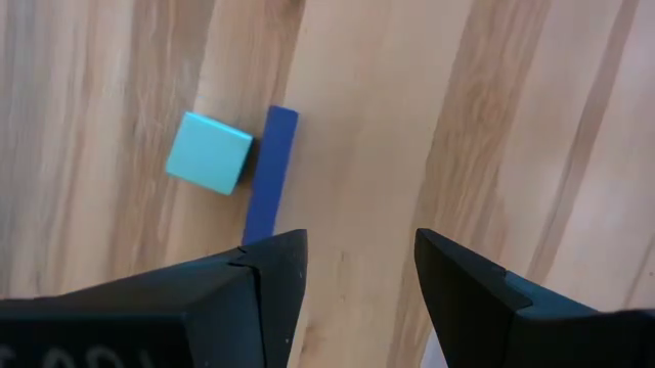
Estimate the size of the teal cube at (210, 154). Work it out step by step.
True size ≈ 3.1 cm
Opposite edges: (175, 141), (243, 166)
Size in pixels = √((243 - 175)² + (166 - 141)²) = 72 px
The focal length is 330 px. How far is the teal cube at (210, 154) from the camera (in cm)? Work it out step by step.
Distance from the camera = focal length × true size / size in pixels = 330 × 3.1 / 72 = 14.2 cm
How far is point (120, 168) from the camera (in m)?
0.172
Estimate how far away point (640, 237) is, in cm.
22.4
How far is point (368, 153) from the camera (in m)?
0.189
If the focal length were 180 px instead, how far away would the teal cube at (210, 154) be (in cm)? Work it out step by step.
Distance from the camera = focal length × true size / size in pixels = 180 × 3.1 / 72 = 7.8 cm
